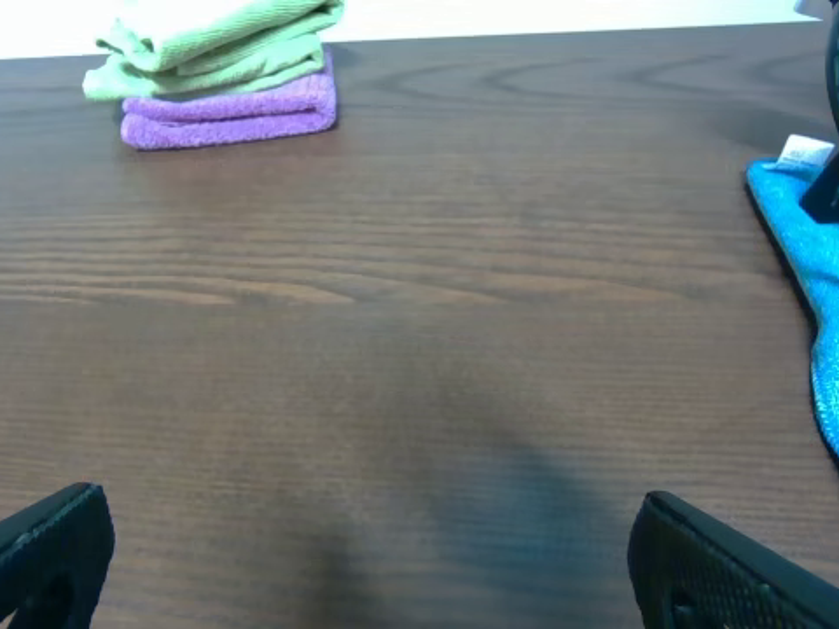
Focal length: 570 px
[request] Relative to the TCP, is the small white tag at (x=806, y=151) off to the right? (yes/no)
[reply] Yes
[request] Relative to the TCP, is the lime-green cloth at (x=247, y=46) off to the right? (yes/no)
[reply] No
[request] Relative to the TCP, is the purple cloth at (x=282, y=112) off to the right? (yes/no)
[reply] No
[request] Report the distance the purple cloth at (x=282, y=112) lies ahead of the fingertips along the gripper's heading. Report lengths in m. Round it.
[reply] 0.36
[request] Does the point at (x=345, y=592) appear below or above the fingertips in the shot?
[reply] Below
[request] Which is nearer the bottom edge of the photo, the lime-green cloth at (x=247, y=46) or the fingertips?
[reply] The fingertips
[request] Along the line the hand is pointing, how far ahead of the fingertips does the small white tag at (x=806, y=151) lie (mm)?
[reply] 248
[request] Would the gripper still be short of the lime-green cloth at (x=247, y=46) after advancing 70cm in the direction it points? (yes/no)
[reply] No
